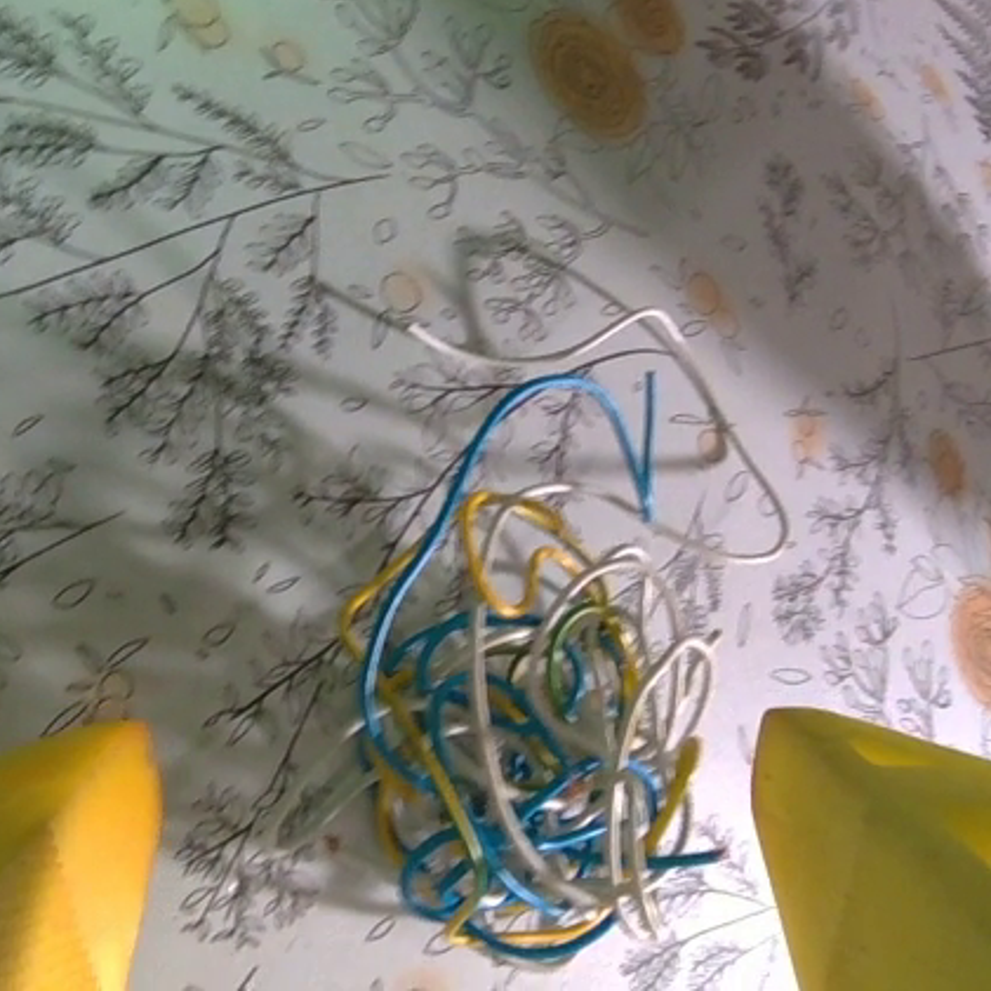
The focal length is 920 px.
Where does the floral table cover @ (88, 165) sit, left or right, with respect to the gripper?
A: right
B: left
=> B
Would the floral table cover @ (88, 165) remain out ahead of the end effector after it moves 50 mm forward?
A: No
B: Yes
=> B
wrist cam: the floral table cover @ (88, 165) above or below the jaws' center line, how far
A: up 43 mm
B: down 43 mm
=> A
